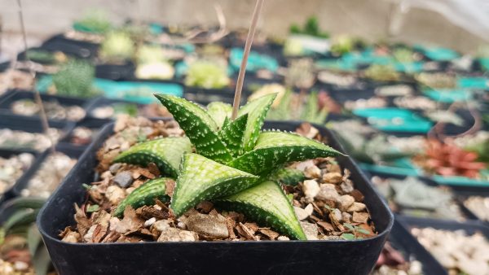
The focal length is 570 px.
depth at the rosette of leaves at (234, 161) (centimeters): 14.4
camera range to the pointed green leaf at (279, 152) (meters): 0.142
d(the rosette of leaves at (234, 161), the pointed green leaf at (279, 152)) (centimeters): 1.2
